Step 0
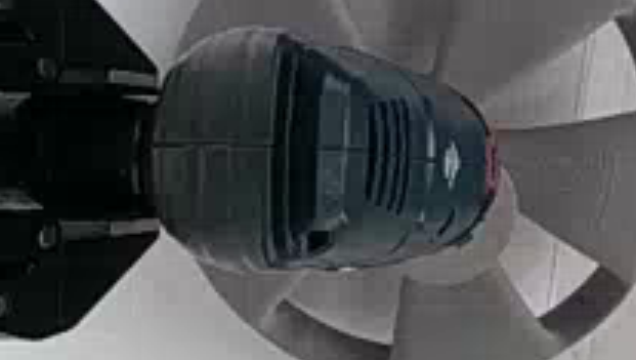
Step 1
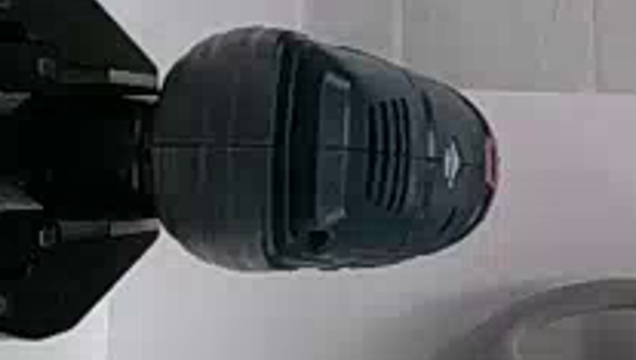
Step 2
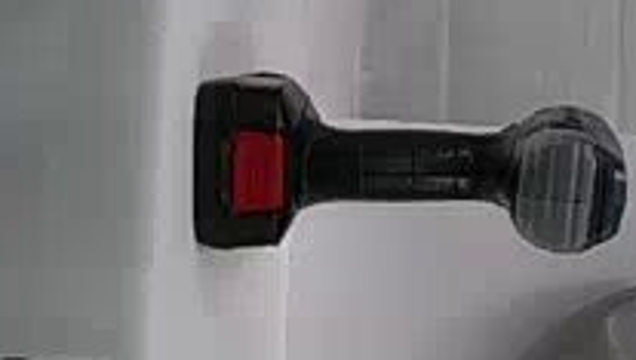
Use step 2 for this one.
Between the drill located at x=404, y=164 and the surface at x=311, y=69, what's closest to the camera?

The nearer one is the drill located at x=404, y=164.

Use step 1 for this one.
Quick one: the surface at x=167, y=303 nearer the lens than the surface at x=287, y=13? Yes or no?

Yes

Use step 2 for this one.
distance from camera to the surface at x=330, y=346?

Maybe 50.2cm.

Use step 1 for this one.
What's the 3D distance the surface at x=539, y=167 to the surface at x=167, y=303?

The distance is about 23.0cm.

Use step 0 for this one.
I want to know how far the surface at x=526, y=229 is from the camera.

The surface at x=526, y=229 sits about 39.4cm away.

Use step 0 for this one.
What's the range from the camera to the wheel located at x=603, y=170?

Somewhere near 33.3cm.

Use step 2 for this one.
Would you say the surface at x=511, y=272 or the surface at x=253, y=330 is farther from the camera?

The surface at x=511, y=272 is deeper.

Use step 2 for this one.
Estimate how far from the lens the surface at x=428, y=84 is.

Around 106.6cm.

